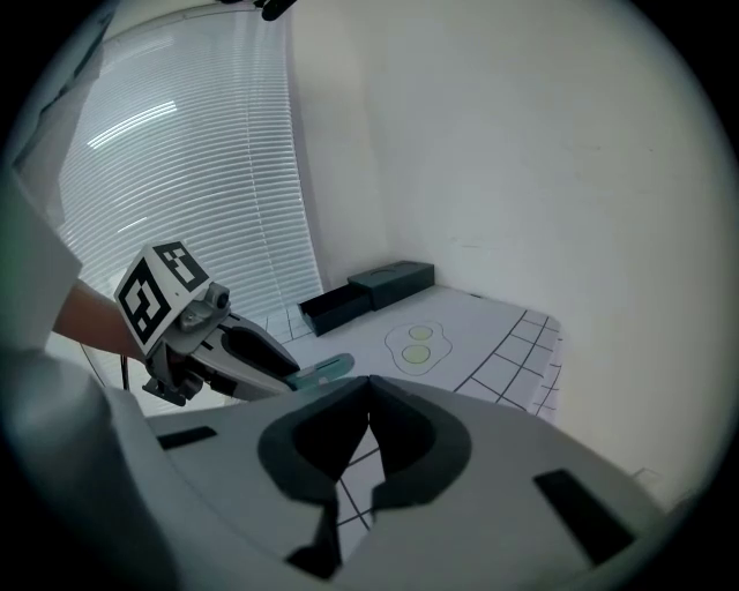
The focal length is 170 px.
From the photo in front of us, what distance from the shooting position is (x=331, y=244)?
59.9 cm

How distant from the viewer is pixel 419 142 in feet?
1.325

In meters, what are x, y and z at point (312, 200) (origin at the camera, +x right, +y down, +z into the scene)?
(-0.196, -0.313, 0.532)

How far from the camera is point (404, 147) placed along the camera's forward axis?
453mm

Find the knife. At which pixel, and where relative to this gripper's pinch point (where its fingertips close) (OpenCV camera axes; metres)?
(320, 371), offset (-0.046, 0.029, 0.064)

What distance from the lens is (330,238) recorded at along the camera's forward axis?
23.33 inches

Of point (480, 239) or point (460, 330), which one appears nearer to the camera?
point (460, 330)

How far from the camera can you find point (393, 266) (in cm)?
58.1

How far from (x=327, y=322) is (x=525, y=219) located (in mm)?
479

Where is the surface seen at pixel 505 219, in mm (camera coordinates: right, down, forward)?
(293, -159, 308)

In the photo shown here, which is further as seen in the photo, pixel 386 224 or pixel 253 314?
pixel 386 224

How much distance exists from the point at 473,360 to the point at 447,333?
3.26 inches

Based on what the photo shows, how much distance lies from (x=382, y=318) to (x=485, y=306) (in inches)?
9.67

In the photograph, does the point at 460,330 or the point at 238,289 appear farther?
the point at 238,289

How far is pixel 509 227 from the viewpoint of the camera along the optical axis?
0.305 metres

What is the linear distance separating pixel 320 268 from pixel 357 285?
19.8cm

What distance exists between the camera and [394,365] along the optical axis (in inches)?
10.47

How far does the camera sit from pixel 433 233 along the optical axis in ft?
1.616
